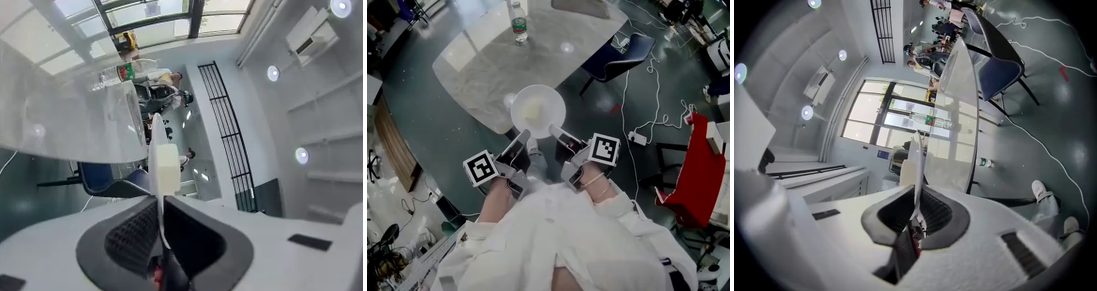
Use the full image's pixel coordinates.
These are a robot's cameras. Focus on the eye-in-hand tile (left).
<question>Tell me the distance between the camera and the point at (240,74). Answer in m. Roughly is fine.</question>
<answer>5.3</answer>
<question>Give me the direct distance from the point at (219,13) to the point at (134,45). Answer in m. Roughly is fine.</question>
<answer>2.7</answer>
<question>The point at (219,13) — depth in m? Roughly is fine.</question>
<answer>3.1</answer>
